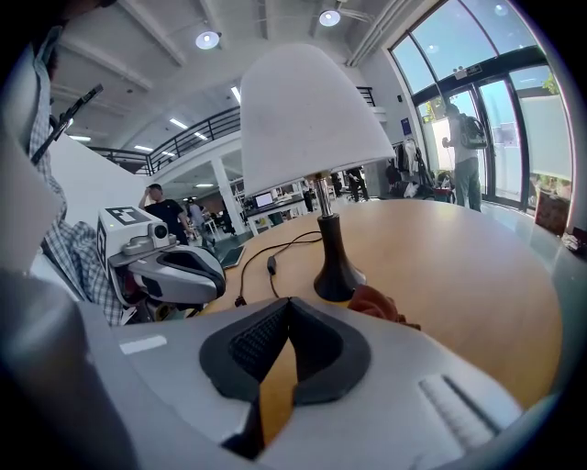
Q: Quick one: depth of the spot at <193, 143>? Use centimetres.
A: about 326.4 centimetres
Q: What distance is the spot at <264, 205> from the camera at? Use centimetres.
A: about 202.7 centimetres
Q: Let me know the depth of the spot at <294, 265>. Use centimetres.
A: about 33.9 centimetres
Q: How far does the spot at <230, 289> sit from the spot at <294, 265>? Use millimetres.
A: about 169 millimetres
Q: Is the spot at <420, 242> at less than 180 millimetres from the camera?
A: nope
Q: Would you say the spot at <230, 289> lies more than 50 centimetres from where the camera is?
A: nope
